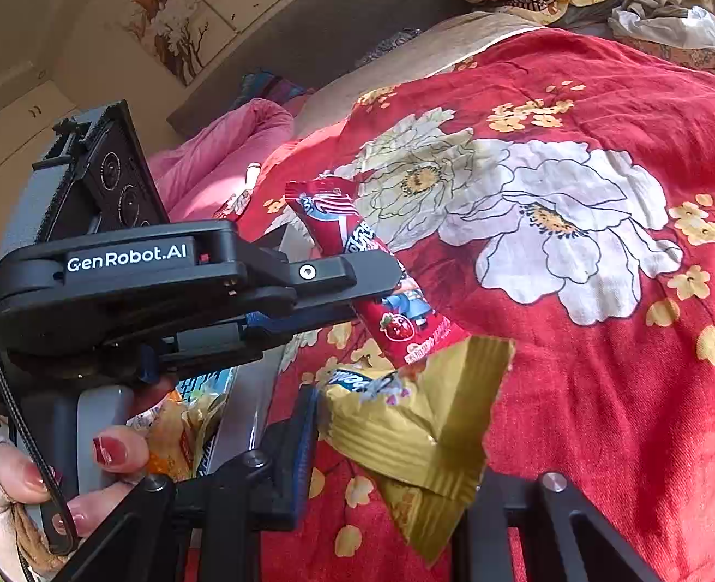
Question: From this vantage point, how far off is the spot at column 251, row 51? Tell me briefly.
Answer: The depth is 1.640 meters.

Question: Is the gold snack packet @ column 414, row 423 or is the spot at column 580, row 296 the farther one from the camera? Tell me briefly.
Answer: It would be the spot at column 580, row 296.

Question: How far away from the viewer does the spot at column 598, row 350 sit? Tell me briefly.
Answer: Looks like 0.116 meters.

